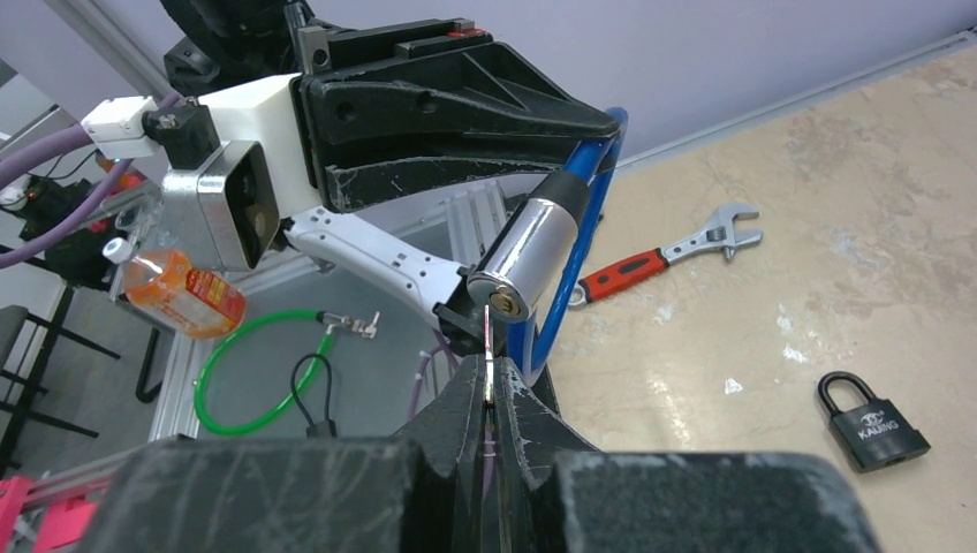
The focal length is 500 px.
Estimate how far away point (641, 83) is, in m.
0.687
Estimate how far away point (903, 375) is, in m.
0.465
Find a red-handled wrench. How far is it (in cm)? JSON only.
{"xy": [717, 236], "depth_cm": 59.6}
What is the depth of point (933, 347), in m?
0.469
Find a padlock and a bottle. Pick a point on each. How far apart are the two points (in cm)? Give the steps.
Padlock: pixel (877, 437), depth ≈ 42.3 cm
Bottle: pixel (184, 294), depth ≈ 69.8 cm
Gap in the image plane ≈ 77.4 cm
Depth gap = 69.8 - 42.3 = 27.5 cm
Total distance = √(gap in the image plane² + depth gap²) = √(77.4² + 27.5²) = 82.1 cm
